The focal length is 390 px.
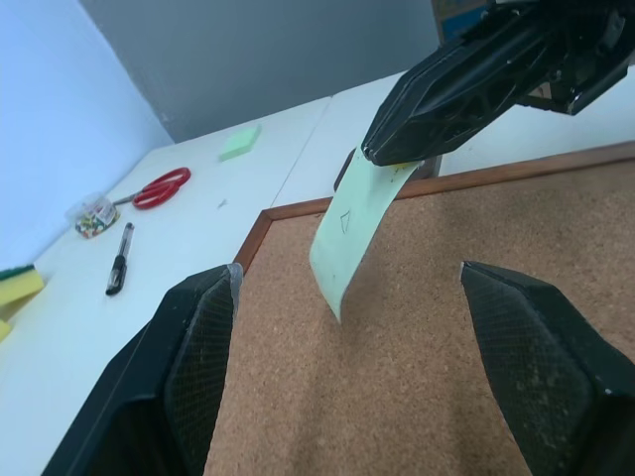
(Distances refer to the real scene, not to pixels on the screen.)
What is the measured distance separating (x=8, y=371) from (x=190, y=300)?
1.258 ft

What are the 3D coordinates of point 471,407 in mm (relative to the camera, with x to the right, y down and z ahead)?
(62, 68, 157)

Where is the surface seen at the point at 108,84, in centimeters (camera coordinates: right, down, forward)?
(-38.7, -28.8, 71.1)

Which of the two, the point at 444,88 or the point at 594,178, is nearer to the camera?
the point at 444,88

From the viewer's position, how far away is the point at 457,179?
10.76 inches

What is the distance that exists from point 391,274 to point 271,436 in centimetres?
11.0

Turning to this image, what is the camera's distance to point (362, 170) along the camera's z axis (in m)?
0.17

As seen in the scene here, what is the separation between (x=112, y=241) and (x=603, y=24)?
0.51m

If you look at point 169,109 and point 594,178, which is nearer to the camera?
point 594,178

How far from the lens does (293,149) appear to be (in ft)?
1.59

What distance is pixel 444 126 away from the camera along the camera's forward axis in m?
0.13

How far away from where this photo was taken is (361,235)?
160 millimetres

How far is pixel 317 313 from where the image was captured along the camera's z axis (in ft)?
0.76

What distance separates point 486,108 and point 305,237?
0.19 m

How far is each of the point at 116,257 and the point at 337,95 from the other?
0.37m

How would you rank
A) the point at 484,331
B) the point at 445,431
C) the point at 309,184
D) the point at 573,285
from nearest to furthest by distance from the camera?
1. the point at 484,331
2. the point at 445,431
3. the point at 573,285
4. the point at 309,184

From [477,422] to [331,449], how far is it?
0.06 m

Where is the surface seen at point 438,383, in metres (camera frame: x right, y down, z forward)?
(0.052, 0.063, 0.170)

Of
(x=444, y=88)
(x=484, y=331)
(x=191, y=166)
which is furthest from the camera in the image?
(x=191, y=166)

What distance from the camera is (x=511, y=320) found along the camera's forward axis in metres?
0.08

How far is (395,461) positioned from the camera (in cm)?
15.3

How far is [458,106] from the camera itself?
4.94 inches
